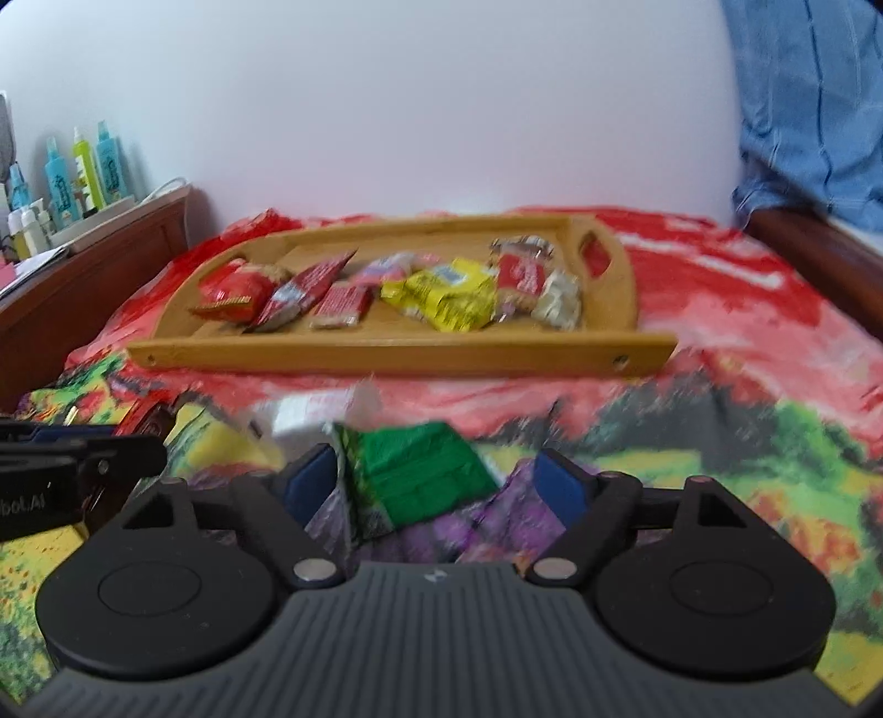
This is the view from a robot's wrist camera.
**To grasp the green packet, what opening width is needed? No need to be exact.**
51 millimetres

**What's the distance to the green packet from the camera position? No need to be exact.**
149 millimetres

